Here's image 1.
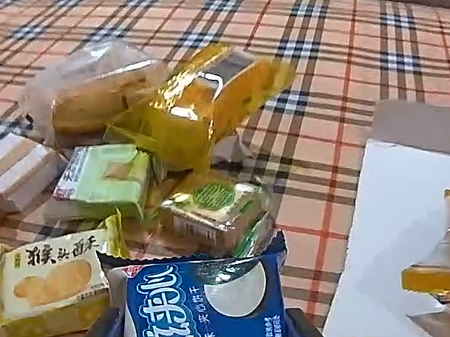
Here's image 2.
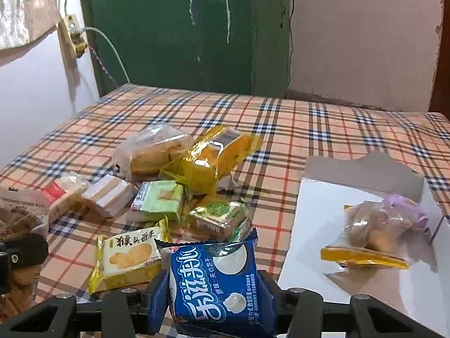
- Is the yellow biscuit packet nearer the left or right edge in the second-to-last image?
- left
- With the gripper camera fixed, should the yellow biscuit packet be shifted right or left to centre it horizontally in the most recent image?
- right
